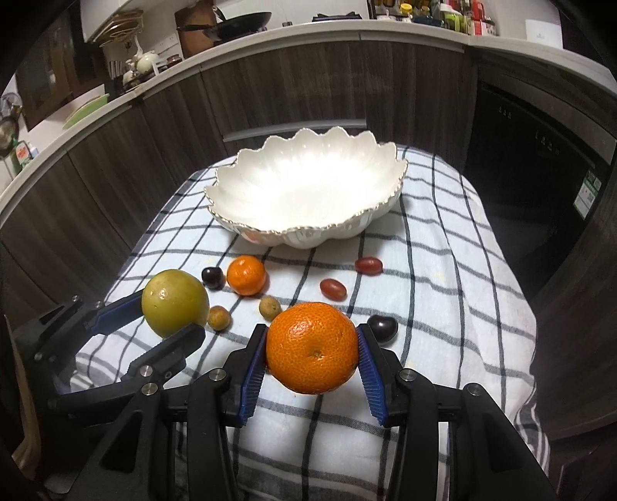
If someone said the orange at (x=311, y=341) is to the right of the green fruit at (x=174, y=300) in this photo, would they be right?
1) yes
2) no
1
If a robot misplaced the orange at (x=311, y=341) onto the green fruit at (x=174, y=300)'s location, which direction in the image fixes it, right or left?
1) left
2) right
2
